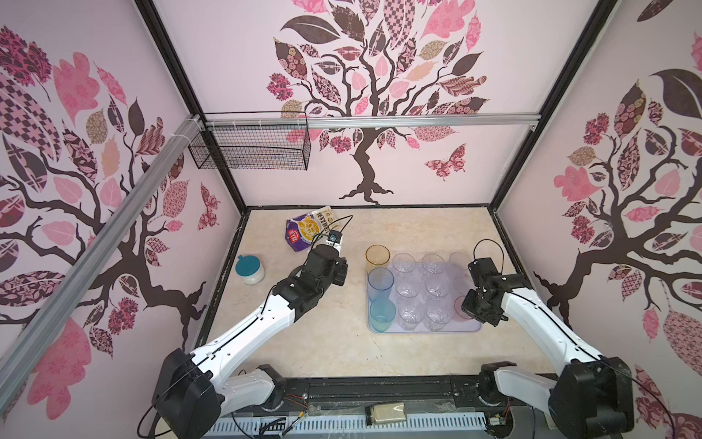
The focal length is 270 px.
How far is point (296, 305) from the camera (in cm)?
53.1
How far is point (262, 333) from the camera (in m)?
0.480
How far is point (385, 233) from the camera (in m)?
1.144
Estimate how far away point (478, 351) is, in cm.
84.2
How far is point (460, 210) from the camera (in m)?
1.245
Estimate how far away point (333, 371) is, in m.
0.801
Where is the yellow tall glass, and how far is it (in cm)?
(378, 256), 90.5 cm
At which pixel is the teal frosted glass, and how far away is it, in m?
(381, 311), 0.888 m
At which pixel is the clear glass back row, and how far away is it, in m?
(437, 286), 0.902 m
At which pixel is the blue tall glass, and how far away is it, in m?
(379, 286), 0.818 m
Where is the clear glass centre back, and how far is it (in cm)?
(438, 315), 89.3 cm
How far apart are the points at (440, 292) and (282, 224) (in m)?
0.706
